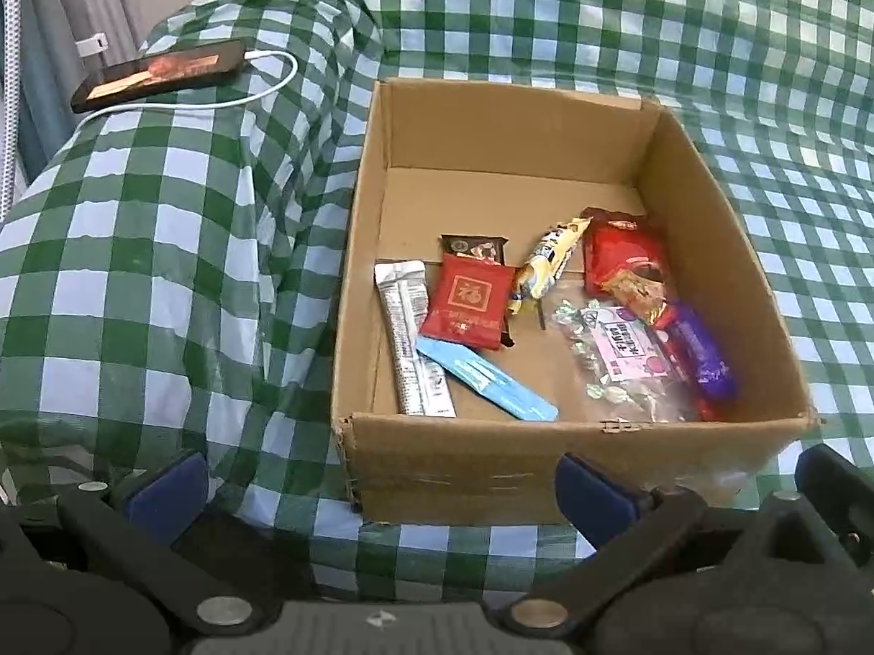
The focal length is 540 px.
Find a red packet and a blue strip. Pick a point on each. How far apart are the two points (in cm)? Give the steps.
Red packet: pixel (468, 302), depth ~ 39.0 cm
Blue strip: pixel (490, 381), depth ~ 36.5 cm
Gap in the image plane ~ 5.7 cm
Depth gap = 39.0 - 36.5 = 2.5 cm
Distance = sqrt(gap in the image plane**2 + depth gap**2) = sqrt(5.7**2 + 2.5**2) = 6.2 cm
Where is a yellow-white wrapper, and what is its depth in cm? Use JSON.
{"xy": [547, 266], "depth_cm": 41.2}
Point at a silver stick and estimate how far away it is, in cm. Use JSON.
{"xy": [411, 341], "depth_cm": 38.4}
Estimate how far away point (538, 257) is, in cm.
41.5
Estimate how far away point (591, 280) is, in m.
0.425
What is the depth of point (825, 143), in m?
0.583
